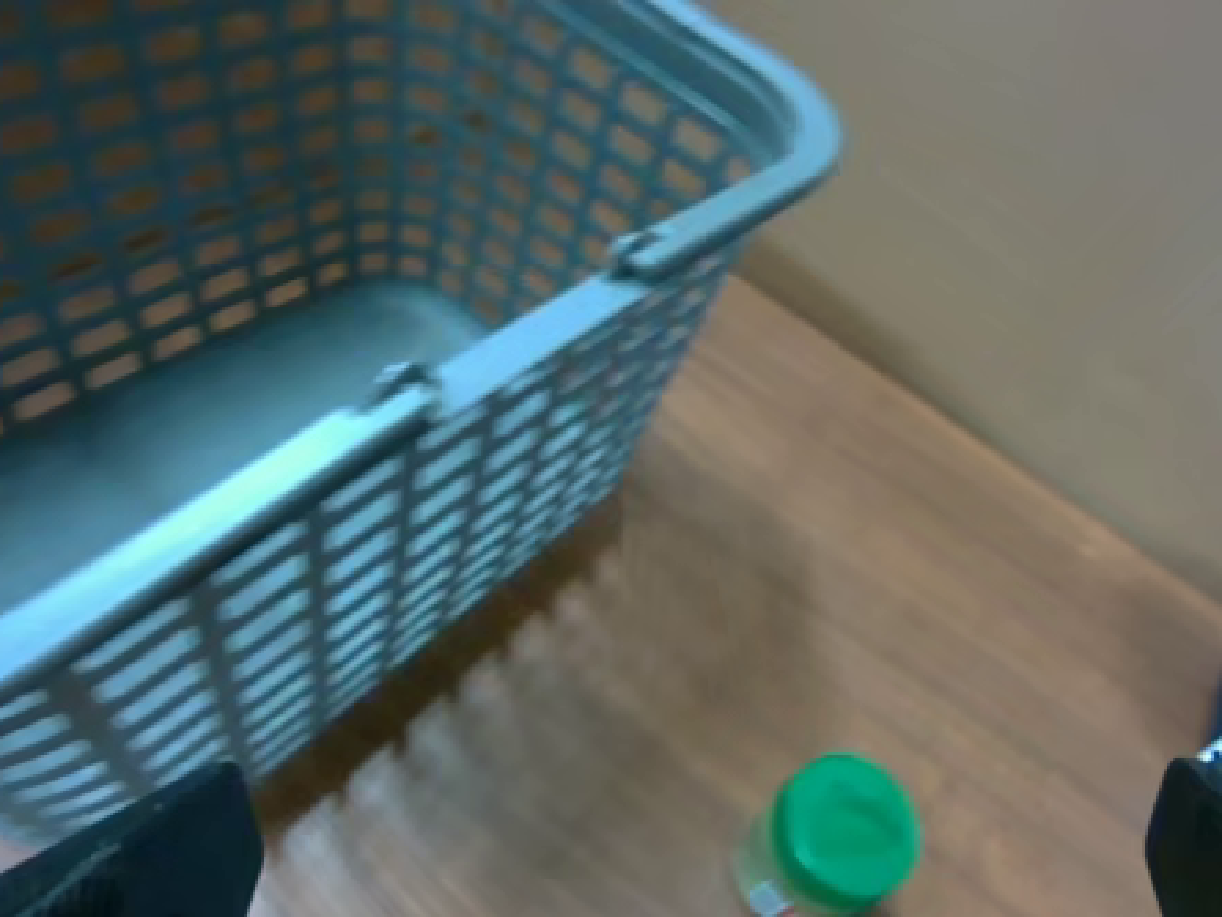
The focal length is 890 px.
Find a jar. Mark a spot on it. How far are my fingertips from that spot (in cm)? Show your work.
Where the fingertips would meet: at (699, 811), depth: about 9.5 cm
Jar: at (825, 860), depth: about 39.1 cm
Ahead = object depth - fingertip depth = 39.1 - 9.5 = 29.6 cm
Right of the fingertips: about 5.2 cm
Down from the fingertips: about 12.7 cm
Total distance = sqrt(ahead^2 + right^2 + down^2) = sqrt(29.6^2 + 5.2^2 + 12.7^2) = 32.6 cm
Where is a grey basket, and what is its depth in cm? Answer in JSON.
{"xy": [281, 251], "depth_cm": 55.2}
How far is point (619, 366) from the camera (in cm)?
38.0
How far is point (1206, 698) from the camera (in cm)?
62.3
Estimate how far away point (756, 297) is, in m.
0.76
